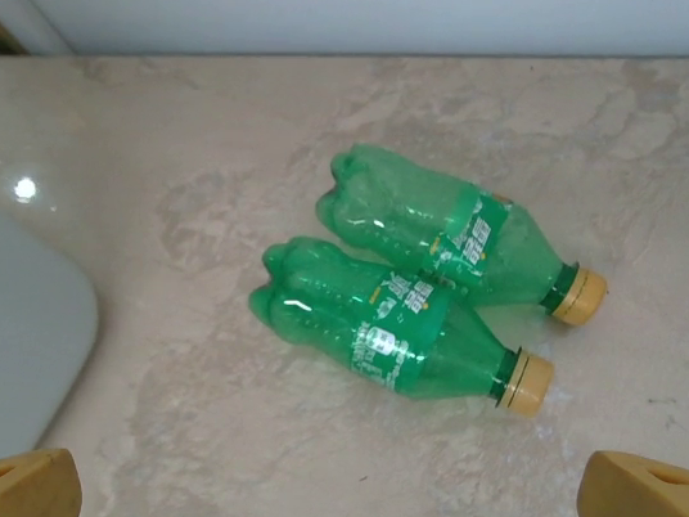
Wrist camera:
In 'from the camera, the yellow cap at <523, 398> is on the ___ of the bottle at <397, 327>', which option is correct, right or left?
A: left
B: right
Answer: B
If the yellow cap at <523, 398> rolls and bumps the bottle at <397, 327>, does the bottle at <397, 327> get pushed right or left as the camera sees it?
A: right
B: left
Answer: B
